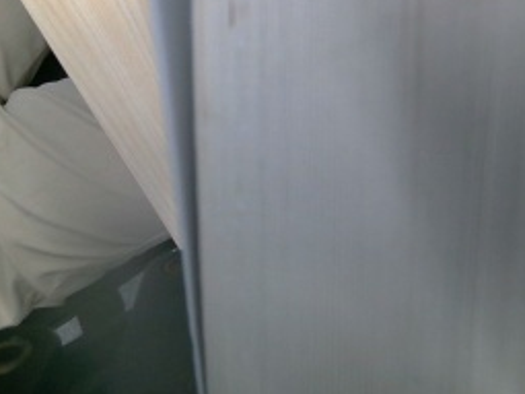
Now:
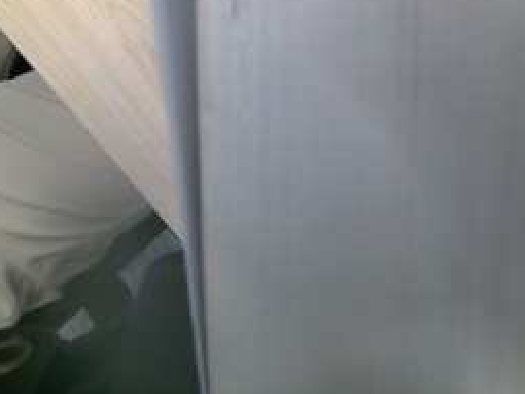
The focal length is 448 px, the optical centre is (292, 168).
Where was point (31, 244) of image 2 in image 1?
[45, 259]
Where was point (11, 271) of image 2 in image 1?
[19, 281]
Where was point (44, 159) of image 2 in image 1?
[71, 179]
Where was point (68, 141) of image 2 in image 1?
[98, 164]
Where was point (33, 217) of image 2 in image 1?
[52, 234]
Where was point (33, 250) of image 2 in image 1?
[46, 266]
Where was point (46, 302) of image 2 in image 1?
[46, 305]
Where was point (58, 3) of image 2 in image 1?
[117, 39]
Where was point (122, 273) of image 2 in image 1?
[122, 288]
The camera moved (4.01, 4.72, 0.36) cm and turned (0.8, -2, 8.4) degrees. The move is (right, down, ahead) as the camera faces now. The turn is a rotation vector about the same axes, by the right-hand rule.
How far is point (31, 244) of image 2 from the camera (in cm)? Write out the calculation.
Same point in image 1: (45, 259)
Lens distortion: small
Corrected for the turn = (45, 259) rotated by (-0.8, 2, -8.4) degrees = (80, 297)
Disparity in y = 297 - 244 = 53 px
Pixels from centre = 297 - 168 = 129 px
Depth = (focal length * move down - pixels from centre * move ahead) / disparity = (448 * 4.72 - 129 * 0.36) / 53 = (2114.56 - 46.44) / 53 = 2068.12 / 53 = 39.0 cm
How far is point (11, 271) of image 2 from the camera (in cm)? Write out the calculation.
Same point in image 1: (19, 281)
Lens distortion: small
Corrected for the turn = (19, 281) rotated by (-0.8, 2, -8.4) degrees = (58, 322)
Disparity in y = 322 - 271 = 51 px
Pixels from centre = 322 - 168 = 154 px
Depth = (focal length * move down - pixels from centre * move ahead) / disparity = (448 * 4.72 - 154 * 0.36) / 51 = (2114.56 - 55.44) / 51 = 2059.12 / 51 = 40.4 cm
